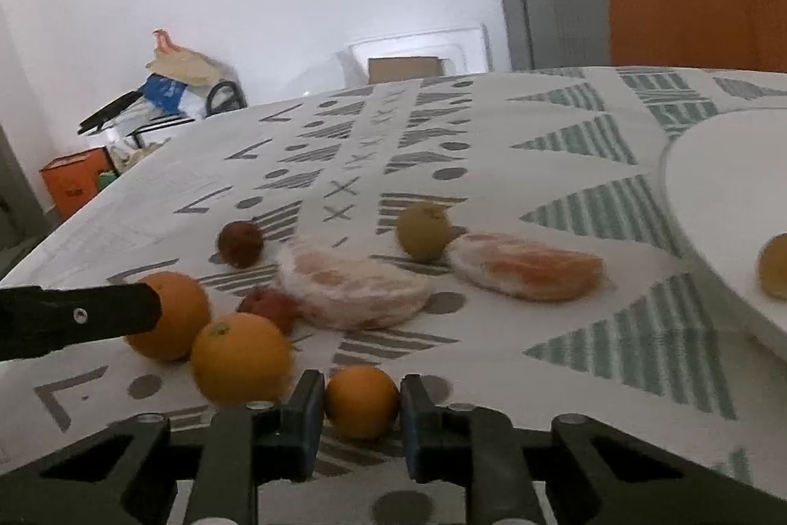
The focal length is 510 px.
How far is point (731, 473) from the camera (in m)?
0.11
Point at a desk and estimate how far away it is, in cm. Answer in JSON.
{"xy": [571, 109], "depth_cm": 32.9}
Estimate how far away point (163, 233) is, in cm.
31.8
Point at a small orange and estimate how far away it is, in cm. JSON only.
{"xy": [360, 400], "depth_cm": 12.3}
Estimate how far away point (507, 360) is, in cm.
17.5
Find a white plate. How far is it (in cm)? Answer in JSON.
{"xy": [715, 164], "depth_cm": 19.4}
